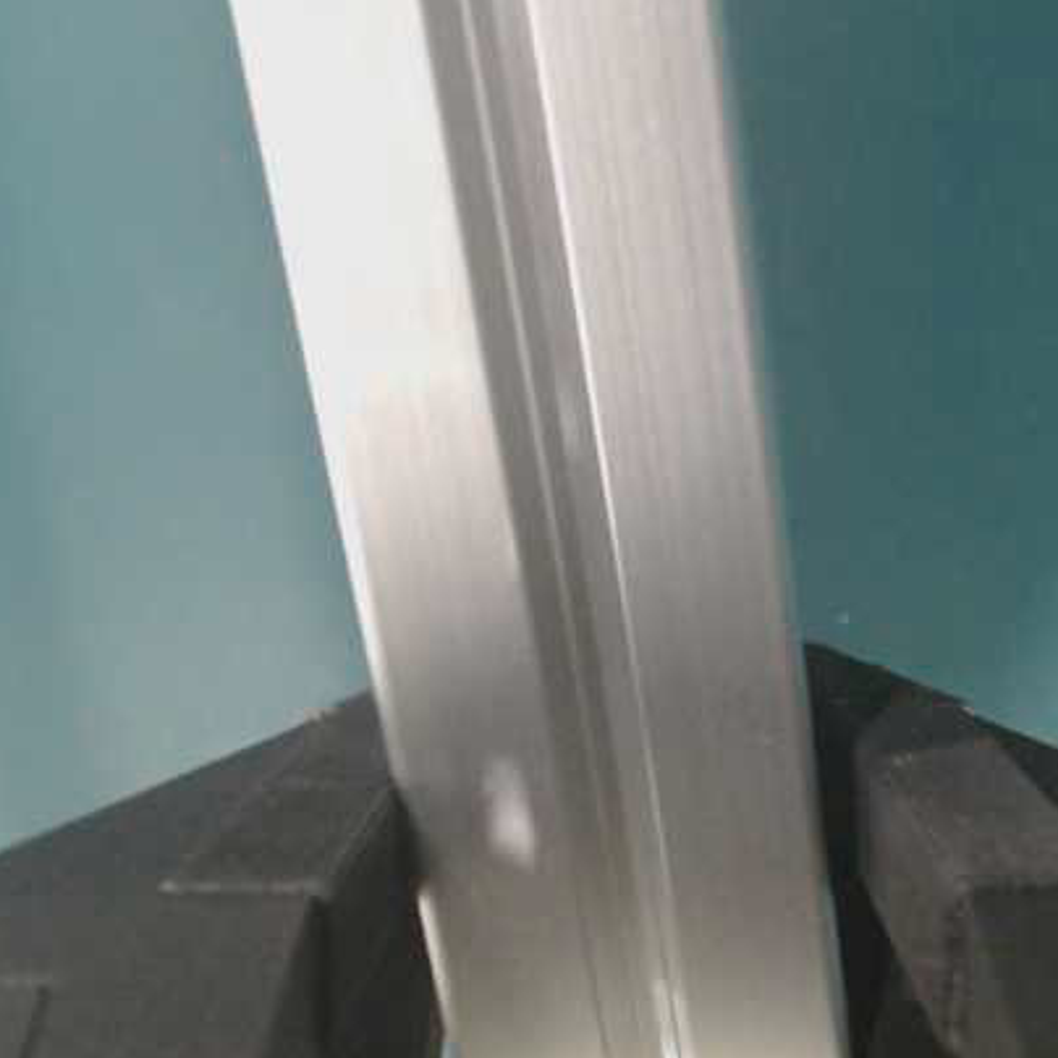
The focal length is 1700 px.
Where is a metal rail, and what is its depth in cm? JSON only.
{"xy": [546, 582], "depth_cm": 11.8}
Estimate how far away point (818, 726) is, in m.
0.139
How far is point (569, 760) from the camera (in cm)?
12.2
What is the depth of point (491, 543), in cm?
11.6
